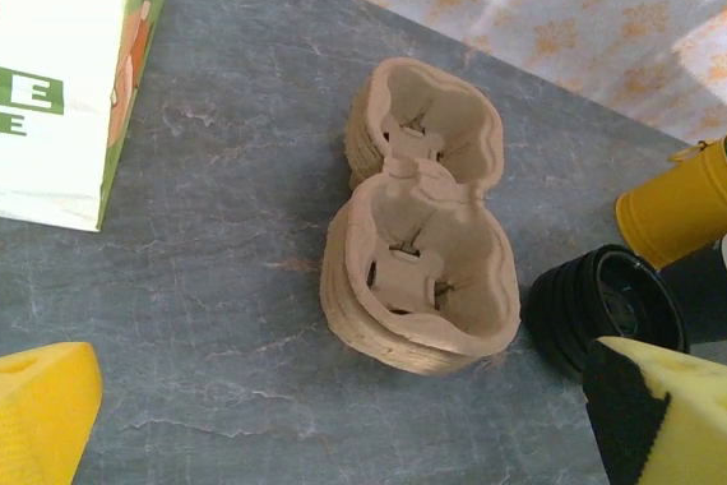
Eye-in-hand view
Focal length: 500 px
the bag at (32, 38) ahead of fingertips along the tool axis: 3.9 inches
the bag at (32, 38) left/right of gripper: left
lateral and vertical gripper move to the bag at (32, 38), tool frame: left by 4.0 inches, up by 1.7 inches
